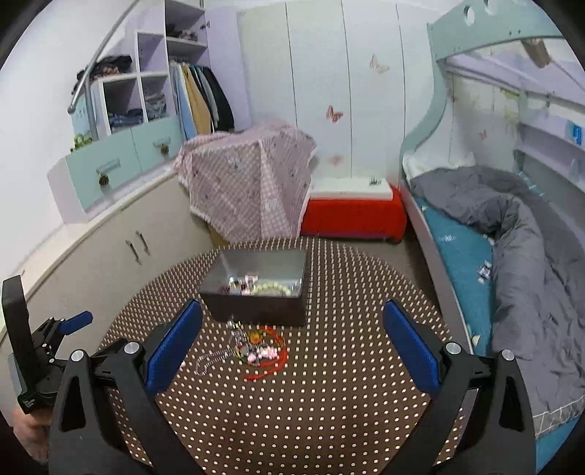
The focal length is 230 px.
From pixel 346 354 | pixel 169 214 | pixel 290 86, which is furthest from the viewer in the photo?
pixel 290 86

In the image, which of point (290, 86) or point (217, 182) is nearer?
point (217, 182)

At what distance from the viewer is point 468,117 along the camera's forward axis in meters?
1.102

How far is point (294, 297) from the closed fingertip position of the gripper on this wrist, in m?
0.133

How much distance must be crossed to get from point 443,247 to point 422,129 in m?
0.988

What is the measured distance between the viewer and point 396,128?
134.5 centimetres

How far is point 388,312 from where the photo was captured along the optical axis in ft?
0.321

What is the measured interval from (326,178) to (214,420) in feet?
5.367

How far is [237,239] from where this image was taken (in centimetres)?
120.7

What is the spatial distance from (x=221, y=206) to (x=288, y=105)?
2.975ft

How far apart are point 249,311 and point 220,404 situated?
131mm

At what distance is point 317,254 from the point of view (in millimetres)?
420

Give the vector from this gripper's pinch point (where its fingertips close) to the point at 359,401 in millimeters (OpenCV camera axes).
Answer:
(74, 143, 64)

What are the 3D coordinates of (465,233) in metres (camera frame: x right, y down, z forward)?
(0.820, -0.023, 0.829)

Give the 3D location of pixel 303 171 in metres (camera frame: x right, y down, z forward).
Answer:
(0.076, -0.426, 1.388)

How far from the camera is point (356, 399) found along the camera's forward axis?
0.196 meters

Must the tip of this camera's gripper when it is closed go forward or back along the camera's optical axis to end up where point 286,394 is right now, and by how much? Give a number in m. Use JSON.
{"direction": "forward", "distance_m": 0.084}

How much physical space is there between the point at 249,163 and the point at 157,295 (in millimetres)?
765

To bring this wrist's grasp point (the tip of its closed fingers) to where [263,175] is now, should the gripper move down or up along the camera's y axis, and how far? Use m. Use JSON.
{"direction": "up", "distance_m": 0.317}

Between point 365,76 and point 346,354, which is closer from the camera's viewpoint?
point 346,354

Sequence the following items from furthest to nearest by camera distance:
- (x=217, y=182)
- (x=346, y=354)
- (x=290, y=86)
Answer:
(x=290, y=86) > (x=217, y=182) > (x=346, y=354)

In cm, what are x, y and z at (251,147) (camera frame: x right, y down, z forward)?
(-17.6, -40.8, 94.1)

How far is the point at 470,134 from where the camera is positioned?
1.165 m

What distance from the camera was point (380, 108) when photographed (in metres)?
1.296

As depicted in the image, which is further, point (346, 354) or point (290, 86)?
point (290, 86)

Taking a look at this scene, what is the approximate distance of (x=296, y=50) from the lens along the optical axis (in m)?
1.172

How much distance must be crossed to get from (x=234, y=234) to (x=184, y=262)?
760 millimetres
